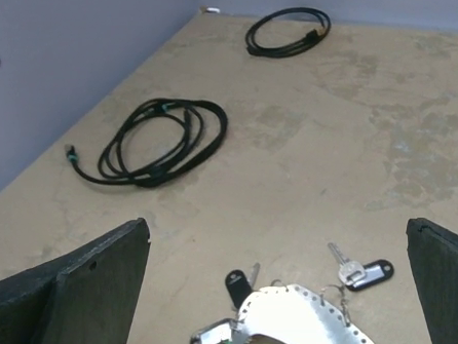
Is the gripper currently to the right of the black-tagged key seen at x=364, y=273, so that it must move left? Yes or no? no
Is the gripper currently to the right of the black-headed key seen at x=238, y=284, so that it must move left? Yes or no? yes
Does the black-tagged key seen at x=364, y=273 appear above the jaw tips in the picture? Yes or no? no
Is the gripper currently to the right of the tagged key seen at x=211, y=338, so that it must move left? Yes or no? yes
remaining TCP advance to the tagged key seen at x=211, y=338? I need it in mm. 71 millimeters
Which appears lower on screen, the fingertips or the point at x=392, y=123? the fingertips
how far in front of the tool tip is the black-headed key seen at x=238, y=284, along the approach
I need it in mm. 123 millimeters
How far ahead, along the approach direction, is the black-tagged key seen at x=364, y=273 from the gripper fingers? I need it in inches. 4.6 inches
